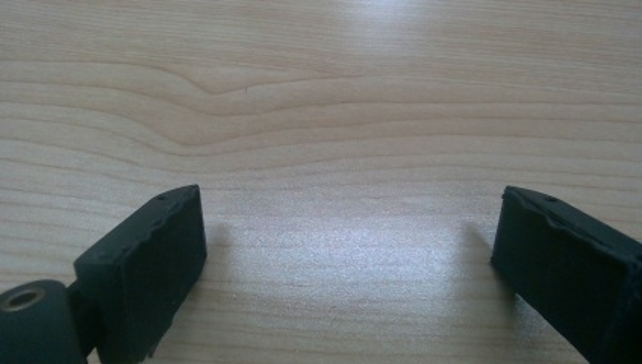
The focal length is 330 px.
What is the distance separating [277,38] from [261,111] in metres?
0.04

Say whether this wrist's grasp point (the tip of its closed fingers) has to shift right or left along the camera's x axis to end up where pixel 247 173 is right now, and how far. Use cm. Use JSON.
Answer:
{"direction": "left", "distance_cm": 3.3}

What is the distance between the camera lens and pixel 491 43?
140 millimetres

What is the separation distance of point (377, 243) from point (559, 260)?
0.05m

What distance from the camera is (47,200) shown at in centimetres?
10.7

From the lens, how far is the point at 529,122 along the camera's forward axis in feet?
0.40

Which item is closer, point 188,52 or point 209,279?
point 209,279

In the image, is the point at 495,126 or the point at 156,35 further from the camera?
the point at 156,35

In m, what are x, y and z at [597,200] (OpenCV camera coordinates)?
(0.092, 0.006, 0.108)

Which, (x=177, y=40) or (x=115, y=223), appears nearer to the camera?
(x=115, y=223)

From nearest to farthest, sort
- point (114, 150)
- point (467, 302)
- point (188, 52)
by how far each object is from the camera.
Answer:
point (467, 302) < point (114, 150) < point (188, 52)

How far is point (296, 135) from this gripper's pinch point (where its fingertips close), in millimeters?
31

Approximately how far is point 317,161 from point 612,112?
114 millimetres

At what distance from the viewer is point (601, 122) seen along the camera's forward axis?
12.2 cm

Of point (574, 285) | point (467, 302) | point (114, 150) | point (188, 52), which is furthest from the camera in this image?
point (188, 52)

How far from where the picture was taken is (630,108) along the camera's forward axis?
125 millimetres

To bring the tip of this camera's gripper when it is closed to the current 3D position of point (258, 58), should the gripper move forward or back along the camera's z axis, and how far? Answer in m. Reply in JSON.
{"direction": "forward", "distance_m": 0.023}

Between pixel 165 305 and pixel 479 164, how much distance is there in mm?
104

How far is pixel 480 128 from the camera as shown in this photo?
4.73 inches

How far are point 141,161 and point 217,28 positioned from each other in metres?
0.07

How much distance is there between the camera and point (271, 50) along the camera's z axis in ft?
0.45

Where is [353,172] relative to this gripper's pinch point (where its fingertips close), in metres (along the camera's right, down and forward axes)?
(0.002, -0.012, 0.000)

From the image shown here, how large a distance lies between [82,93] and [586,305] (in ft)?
0.55

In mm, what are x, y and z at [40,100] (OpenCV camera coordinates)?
(-107, -32, 125)

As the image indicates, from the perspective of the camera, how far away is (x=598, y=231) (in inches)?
2.48

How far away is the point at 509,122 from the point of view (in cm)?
12.1

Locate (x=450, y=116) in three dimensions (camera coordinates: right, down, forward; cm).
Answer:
(4.9, -2.5, 12.2)
